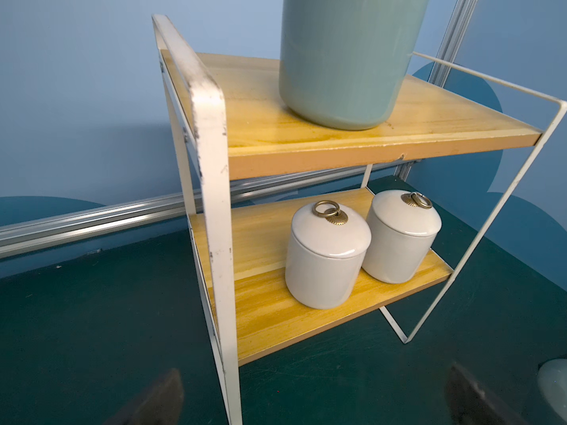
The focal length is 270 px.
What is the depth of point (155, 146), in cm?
44.8
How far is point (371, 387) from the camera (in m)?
0.363
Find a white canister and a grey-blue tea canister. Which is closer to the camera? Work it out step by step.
White canister: at (329, 241), depth ≈ 22.1 cm
Grey-blue tea canister: at (353, 4), depth ≈ 11.5 cm
Compare the depths: 11.5 < 22.1
Answer: grey-blue tea canister
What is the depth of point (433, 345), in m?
0.424
